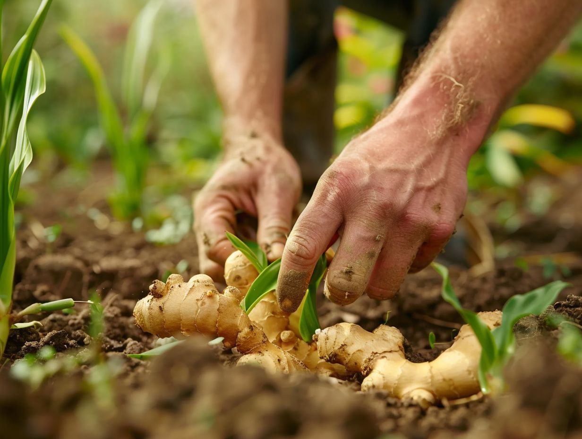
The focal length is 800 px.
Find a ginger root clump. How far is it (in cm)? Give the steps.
Location: (401, 370)
Edges: (319, 351), (476, 370)
Size in pixels = √((476 - 319)² + (370 - 351)²) = 158 px
Physical size ≈ 12.5 cm
Depth = focal length · physical size / size in pixels = 800 · 12.5 / 158 = 63.3 cm
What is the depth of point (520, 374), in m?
0.507
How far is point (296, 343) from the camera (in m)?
0.722
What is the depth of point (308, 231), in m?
0.671
